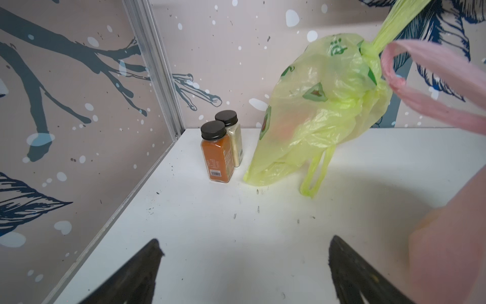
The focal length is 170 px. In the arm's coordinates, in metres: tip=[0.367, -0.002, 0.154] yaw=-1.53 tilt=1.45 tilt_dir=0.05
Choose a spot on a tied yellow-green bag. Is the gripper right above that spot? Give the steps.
Tied yellow-green bag: pixel (323, 110)
Going straight down, the gripper lands: below the image
Gap right in the image ≈ 0.112 m
Gap up in the image ≈ 0.169 m
Image right, in the arm's axes = (cos(yaw), sin(yaw)) = (cos(-1.53), sin(-1.53)) = (0.041, -0.999)
Image up, in the arm's axes = (-sin(yaw), cos(yaw)) = (0.999, 0.041)
Move = gap right × image right + gap up × image up = 0.112 × (0.041, -0.999) + 0.169 × (0.999, 0.041) = (0.173, -0.105) m
Goal = tip + move = (0.367, -0.002) + (0.173, -0.105) = (0.540, -0.107) m
Distance to move = √(0.173² + (-0.105)²) = 0.202 m
Lined up (within 0.02 m)? 0.202 ≥ 0.02, so no
